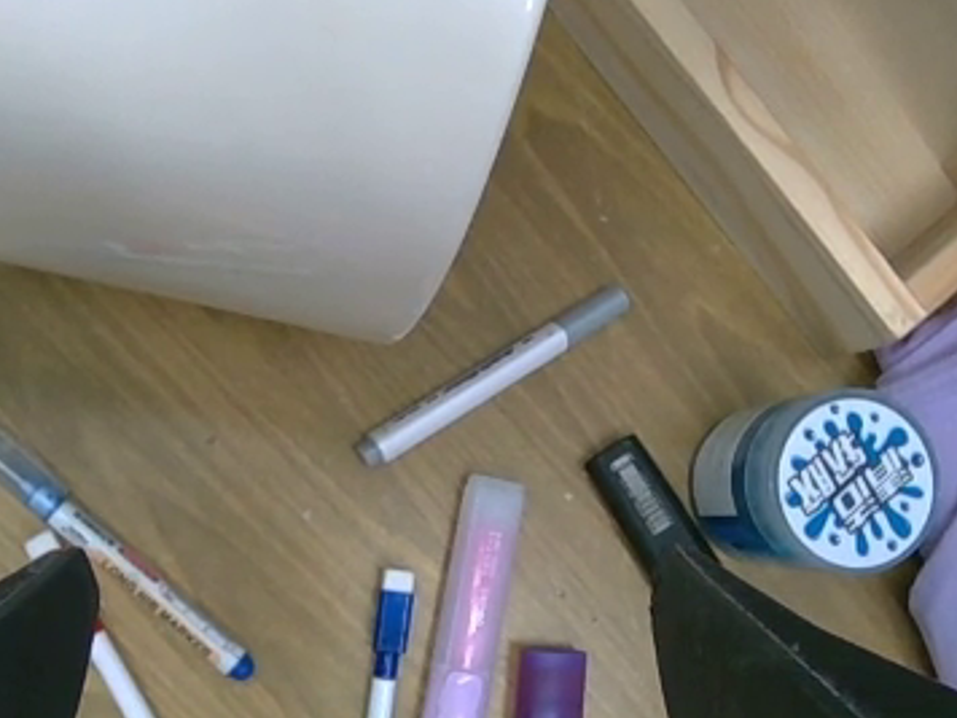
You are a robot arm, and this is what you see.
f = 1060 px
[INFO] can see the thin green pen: NO
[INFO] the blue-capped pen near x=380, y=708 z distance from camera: 0.393 m
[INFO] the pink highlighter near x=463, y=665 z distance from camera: 0.393 m
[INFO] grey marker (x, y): x=495, y=372
